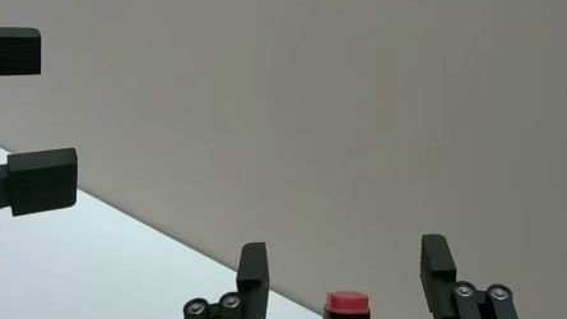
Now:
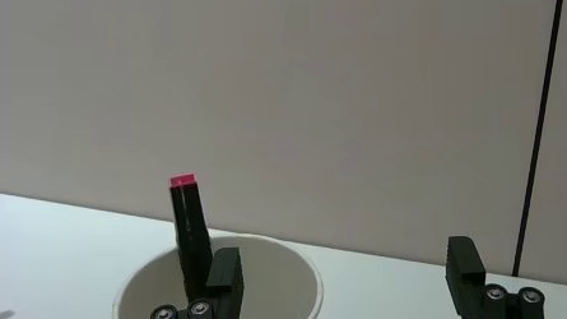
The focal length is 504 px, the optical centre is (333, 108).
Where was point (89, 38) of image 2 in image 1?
[209, 32]
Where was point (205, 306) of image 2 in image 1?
on the gripper
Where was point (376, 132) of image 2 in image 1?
[536, 253]
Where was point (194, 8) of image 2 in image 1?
[350, 33]
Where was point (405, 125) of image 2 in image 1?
out of view
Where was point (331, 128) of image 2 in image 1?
[477, 229]
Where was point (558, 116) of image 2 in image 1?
out of view
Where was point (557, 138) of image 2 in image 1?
out of view
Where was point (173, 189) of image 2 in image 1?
out of view
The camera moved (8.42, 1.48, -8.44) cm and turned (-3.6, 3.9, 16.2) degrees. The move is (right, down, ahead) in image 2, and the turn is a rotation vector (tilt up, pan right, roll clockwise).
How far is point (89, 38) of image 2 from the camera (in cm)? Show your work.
Match in image 1: (209, 32)
Lens distortion: small
With the camera's turn undone = (209, 32) rotated by (3.6, -3.9, -16.2) degrees = (150, 42)
Shift in x = 150 - 89 = 61 px
Pixels from centre = 150 - 333 = -183 px
Depth = (focal length * move right - pixels from centre * move ahead) / shift = (504 * 8.42 - (-183) * (-8.44)) / 61 = (4243.68 - 1544.52) / 61 = 2699.16 / 61 = 44.2 cm
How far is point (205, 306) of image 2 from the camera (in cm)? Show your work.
Match in image 1: it moves with the camera, so can't triangulate
Depth by eye ~ 13.5 cm
